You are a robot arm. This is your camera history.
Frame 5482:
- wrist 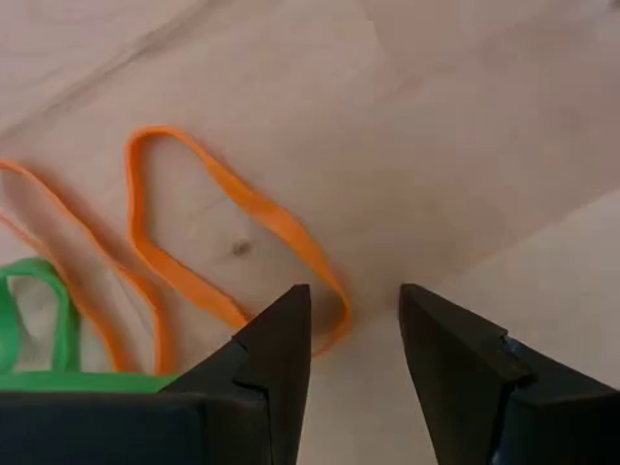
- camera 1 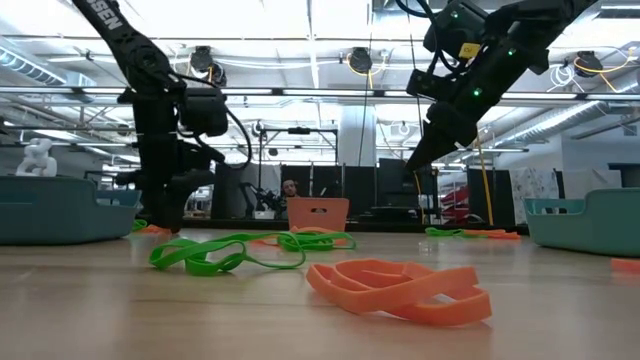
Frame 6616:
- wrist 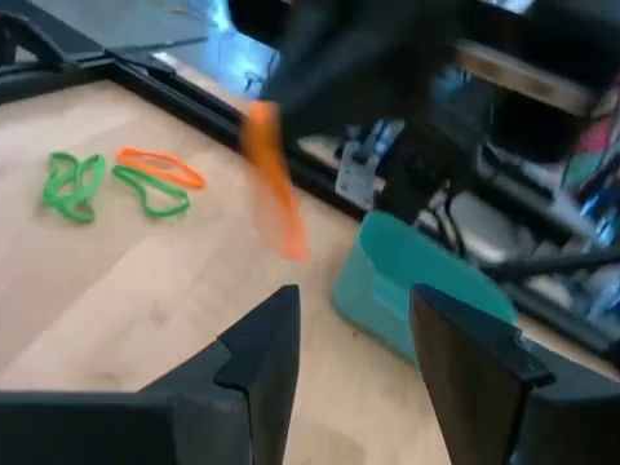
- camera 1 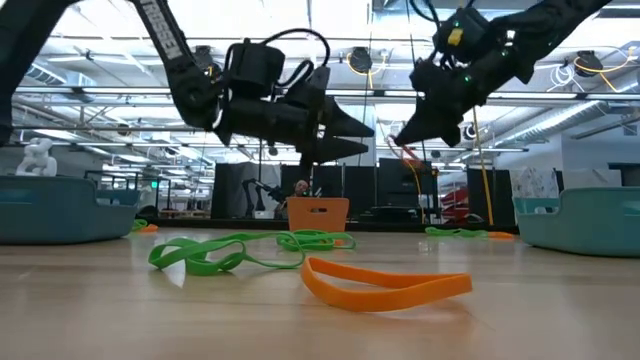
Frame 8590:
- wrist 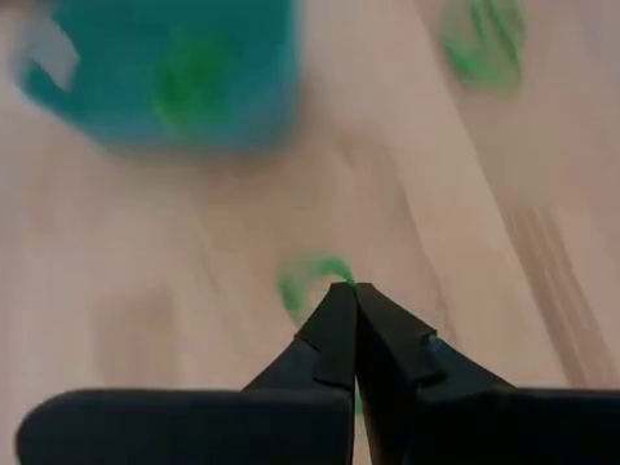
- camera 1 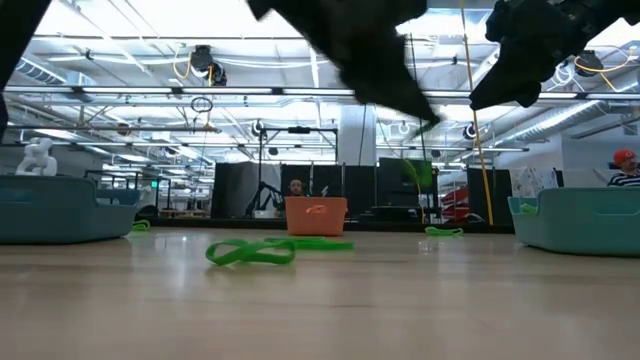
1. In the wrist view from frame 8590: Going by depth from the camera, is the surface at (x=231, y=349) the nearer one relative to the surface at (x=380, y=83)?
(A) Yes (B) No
(A) Yes
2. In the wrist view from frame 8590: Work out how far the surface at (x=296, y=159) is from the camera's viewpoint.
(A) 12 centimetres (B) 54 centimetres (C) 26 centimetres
(C) 26 centimetres
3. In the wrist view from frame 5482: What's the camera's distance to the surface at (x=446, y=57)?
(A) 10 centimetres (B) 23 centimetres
(A) 10 centimetres
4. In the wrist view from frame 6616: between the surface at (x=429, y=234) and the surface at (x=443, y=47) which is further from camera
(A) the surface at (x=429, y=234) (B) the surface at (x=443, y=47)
(A) the surface at (x=429, y=234)
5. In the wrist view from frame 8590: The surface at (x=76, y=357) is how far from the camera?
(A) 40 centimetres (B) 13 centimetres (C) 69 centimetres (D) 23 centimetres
(D) 23 centimetres
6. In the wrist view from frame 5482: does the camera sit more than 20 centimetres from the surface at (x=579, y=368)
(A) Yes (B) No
(B) No
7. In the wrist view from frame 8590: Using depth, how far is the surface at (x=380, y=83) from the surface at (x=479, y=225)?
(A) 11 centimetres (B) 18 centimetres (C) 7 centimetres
(A) 11 centimetres
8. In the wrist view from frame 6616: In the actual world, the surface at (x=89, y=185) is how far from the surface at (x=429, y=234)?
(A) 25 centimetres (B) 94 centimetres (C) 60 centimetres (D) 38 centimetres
(D) 38 centimetres
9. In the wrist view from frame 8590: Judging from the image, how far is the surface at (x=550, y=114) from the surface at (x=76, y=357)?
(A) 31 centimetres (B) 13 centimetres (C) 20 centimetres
(A) 31 centimetres
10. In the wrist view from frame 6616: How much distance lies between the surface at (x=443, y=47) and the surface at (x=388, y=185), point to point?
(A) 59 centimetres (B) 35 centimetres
(B) 35 centimetres
